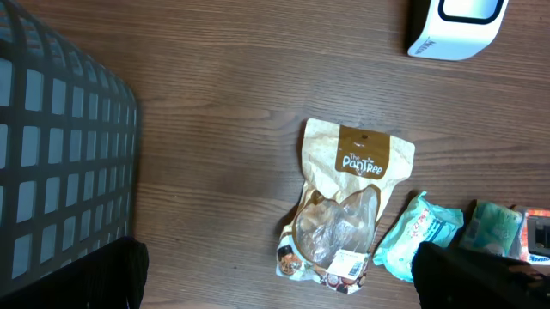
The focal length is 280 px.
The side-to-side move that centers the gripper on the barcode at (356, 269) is 10.8cm to the right.
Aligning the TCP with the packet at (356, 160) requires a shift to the right.
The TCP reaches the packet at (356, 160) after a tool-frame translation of 10.0cm to the right, 8.7cm down and 24.0cm forward.
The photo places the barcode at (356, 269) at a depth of 37.2cm.
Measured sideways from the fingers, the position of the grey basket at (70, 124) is 16.1cm to the left.
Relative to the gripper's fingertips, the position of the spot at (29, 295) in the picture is lower.
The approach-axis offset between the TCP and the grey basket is 13.5cm.
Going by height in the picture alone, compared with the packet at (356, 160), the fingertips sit lower.
